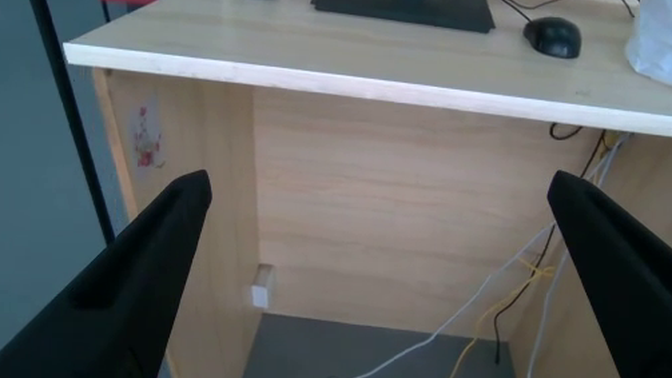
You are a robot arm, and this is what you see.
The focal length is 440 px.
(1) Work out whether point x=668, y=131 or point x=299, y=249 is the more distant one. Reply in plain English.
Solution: Point x=299, y=249 is deeper.
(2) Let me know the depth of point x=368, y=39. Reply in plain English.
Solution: 464 mm from the camera.
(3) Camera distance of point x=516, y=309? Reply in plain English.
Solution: Looks like 1155 mm.
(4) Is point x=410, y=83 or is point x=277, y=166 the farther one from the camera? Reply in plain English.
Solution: It's point x=277, y=166.
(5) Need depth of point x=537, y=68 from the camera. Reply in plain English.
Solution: 441 mm from the camera.
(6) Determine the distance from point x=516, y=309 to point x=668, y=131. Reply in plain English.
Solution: It's about 896 mm.
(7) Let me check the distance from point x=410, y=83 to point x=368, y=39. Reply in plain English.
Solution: Estimated: 122 mm.
